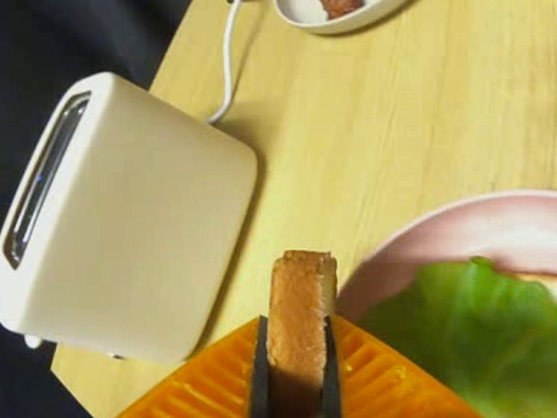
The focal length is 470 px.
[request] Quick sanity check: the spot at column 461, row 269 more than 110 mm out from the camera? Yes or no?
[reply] yes
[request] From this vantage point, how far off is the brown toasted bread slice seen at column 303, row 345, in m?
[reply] approximately 0.128 m
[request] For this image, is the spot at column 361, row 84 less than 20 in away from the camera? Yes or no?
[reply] yes
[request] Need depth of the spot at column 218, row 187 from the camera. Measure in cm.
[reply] approximately 35.2 cm
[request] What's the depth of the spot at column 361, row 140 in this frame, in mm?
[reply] approximately 331 mm
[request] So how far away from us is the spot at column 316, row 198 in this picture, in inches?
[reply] approximately 13.5 in
